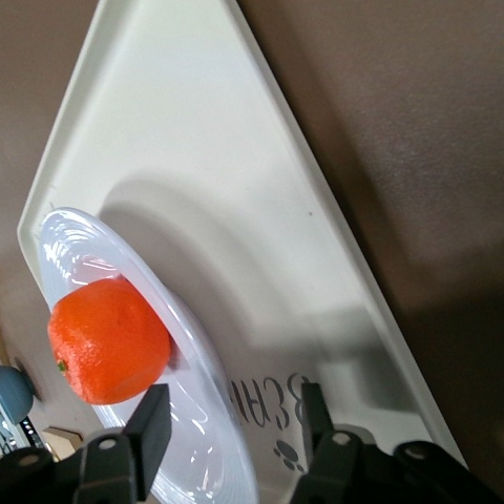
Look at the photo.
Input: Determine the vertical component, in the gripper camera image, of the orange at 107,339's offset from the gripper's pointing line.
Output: up 0.4 in
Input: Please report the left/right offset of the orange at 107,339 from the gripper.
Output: left 2.7 in
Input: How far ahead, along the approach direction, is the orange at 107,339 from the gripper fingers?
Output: 1.9 in
